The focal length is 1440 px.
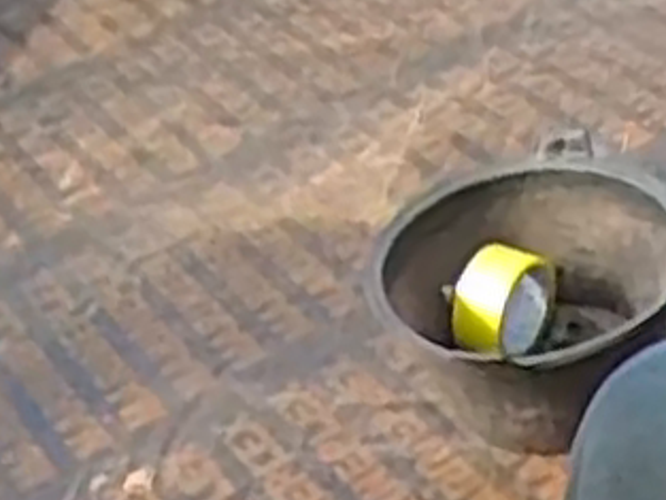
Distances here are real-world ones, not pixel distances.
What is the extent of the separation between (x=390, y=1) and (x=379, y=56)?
0.139 metres

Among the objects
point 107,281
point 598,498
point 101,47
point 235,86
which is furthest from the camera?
point 101,47

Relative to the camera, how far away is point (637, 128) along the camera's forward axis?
1.467 m

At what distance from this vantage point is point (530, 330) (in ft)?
4.019

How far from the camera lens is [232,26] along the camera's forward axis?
1904mm

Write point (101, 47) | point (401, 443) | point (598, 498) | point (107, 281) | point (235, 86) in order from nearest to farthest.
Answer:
point (598, 498)
point (401, 443)
point (107, 281)
point (235, 86)
point (101, 47)

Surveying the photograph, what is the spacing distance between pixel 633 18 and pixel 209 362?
0.684m

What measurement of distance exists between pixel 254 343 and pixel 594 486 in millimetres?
850

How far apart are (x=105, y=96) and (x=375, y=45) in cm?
34.3

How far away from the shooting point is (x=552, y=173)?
122.2 centimetres

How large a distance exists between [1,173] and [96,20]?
35.9cm

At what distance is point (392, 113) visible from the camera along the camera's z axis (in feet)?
5.349

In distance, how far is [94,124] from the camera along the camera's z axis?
1777 millimetres

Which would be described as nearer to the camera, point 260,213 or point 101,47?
point 260,213

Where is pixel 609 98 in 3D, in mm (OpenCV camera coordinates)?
(300, -165, 1547)

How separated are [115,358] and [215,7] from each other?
27.96 inches

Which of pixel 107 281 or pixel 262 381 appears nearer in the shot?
pixel 262 381

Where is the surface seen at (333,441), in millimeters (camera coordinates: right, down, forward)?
(0, 161, 1222)

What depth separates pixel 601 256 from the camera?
1.233m

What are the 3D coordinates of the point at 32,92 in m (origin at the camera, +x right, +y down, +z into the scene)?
(-0.372, -0.197, 1.880)

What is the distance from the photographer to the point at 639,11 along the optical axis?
1.680m

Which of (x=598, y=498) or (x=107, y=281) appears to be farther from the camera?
(x=107, y=281)

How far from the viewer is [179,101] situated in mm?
1779
